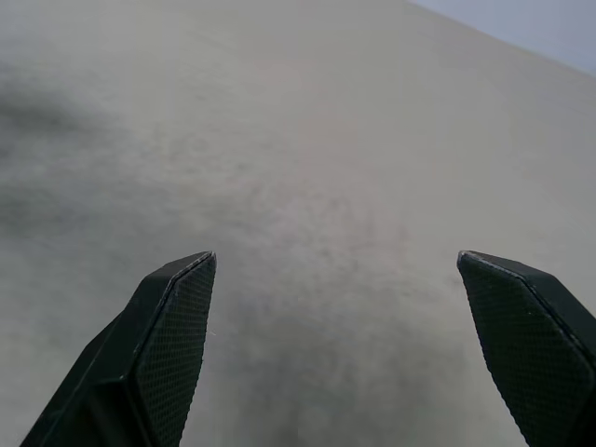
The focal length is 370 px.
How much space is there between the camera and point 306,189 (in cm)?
25.1

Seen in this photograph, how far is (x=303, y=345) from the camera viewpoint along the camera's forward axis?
17.0cm

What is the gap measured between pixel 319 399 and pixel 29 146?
218mm

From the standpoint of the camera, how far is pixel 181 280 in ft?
0.252

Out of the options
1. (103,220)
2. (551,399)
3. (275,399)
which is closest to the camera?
(551,399)

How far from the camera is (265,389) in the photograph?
150 mm

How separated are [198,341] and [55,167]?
0.594 feet

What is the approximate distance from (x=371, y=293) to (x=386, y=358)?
39 mm

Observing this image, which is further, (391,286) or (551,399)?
(391,286)

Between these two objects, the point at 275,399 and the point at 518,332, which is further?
the point at 275,399

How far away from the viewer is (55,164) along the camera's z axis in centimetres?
21.3

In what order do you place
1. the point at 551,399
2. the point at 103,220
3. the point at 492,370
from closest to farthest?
the point at 551,399
the point at 492,370
the point at 103,220

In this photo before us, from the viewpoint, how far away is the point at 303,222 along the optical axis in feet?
0.754

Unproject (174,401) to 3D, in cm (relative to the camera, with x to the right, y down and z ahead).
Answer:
(-2.4, 3.5, 7.1)

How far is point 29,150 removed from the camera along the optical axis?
0.215 m

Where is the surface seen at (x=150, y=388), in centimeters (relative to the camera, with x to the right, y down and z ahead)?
(-2.5, 2.8, 6.2)

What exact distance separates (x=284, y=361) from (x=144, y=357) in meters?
0.110

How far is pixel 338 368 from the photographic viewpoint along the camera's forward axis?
164 mm

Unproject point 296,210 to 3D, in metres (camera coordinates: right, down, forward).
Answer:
(0.001, -0.009, 0.235)

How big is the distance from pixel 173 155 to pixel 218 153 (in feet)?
0.099

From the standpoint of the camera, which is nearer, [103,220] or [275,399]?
[275,399]

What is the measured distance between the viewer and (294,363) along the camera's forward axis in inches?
6.39

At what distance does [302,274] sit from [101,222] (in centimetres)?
11.2
